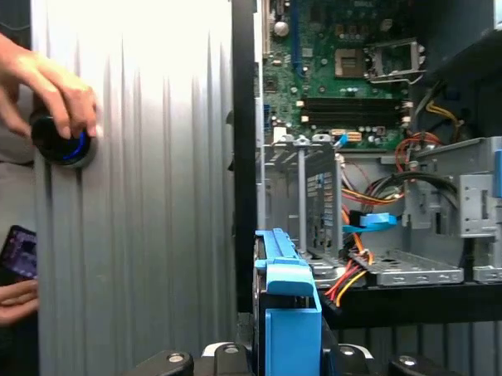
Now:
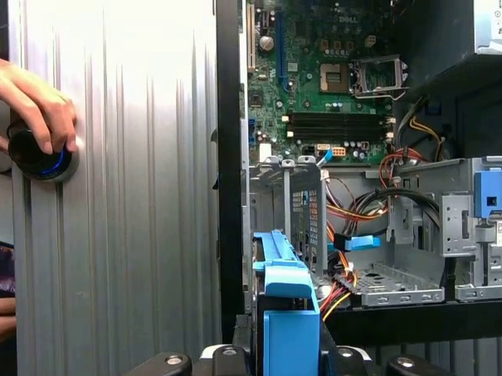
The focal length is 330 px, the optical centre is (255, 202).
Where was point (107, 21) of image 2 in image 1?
[124, 10]
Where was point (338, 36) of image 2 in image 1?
[353, 21]
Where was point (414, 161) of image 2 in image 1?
[431, 146]
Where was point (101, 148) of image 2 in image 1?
[119, 134]
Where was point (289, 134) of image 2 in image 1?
[303, 118]
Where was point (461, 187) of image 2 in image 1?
[480, 167]
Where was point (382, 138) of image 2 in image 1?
[399, 122]
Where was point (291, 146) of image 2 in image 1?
[306, 131]
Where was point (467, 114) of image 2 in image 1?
[487, 97]
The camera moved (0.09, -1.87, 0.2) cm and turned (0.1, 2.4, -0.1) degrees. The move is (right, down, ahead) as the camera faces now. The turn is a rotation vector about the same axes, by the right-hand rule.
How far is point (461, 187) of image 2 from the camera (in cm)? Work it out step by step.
Match in image 1: (480, 167)
Lens distortion: small
Corrected for the turn = (480, 167) rotated by (-0.1, -2.4, 0.1) degrees = (460, 169)
Parallax in y = 169 − 187 = -18 px
Pixels from centre = 169 − 202 = -33 px
Depth = (focal length × move down − pixels from centre × move ahead) ÷ parallax = (330 × (-1.87) − (-33) × 0.2) ÷ (-18) = (-617.1 − (-6.6)) ÷ (-18) = -610.5 ÷ (-18) = 33.9 cm
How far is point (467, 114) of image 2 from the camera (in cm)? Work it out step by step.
Match in image 1: (487, 97)
Lens distortion: small
Corrected for the turn = (487, 97) rotated by (-0.1, -2.4, 0.1) degrees = (467, 101)
Parallax in y = 101 − 114 = -13 px
Pixels from centre = 101 − 202 = -101 px
Depth = (focal length × move down − pixels from centre × move ahead) ÷ parallax = (330 × (-1.87) − (-101) × 0.2) ÷ (-13) = (-617.1 − (-20.2)) ÷ (-13) = -596.9 ÷ (-13) = 45.9 cm
